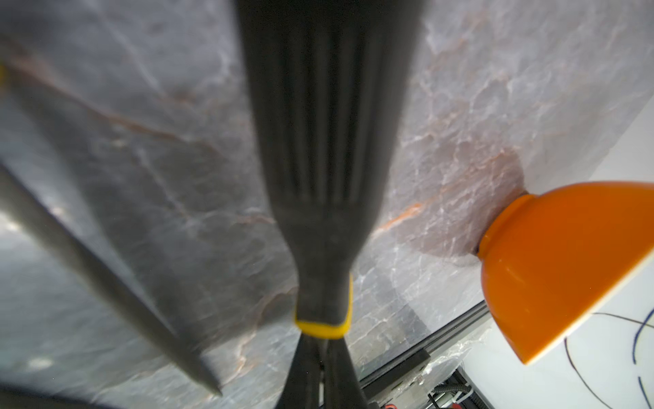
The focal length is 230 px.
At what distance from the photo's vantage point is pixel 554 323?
0.348ft

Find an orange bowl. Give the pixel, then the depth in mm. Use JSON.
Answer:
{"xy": [565, 266], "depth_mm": 108}

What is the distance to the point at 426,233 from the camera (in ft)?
0.38

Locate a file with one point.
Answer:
(324, 177)

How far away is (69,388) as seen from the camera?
0.211 ft

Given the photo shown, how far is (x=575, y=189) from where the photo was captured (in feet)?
0.42

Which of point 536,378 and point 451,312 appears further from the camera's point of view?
point 536,378

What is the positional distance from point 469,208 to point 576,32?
0.08 metres

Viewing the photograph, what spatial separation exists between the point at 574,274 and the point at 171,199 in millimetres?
162

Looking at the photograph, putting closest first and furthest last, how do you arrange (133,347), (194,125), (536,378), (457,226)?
(194,125) → (133,347) → (457,226) → (536,378)

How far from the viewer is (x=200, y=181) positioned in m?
0.05

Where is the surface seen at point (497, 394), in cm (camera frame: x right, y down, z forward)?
(32.2, 32.2, 41.4)

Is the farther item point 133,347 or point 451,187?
point 451,187

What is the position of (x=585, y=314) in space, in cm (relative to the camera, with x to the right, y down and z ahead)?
(11.3, 4.4, 9.7)

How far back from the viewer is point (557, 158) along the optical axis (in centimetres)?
15.0

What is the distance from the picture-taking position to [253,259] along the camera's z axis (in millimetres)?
72

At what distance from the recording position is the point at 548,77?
0.318 ft

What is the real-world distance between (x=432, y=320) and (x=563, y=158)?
0.498 ft

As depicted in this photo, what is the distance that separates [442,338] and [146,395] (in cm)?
27.2
